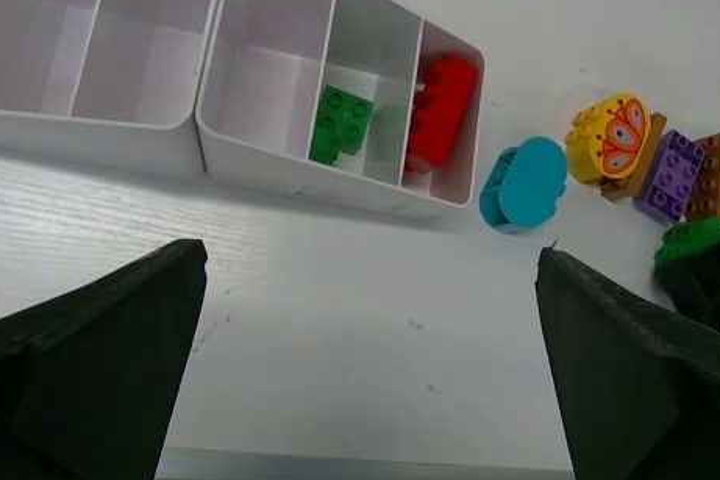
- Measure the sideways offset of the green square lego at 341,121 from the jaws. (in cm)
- Maybe 2.6 cm left.
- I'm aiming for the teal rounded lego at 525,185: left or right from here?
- I'd say right.
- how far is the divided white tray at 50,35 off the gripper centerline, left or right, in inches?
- Maybe 7.3 in left.
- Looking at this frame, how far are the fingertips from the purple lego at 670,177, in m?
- The fingertips are 0.352 m from the purple lego at 670,177.
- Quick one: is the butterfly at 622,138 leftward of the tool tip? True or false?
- False
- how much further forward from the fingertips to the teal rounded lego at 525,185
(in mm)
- 169 mm along the approach axis.
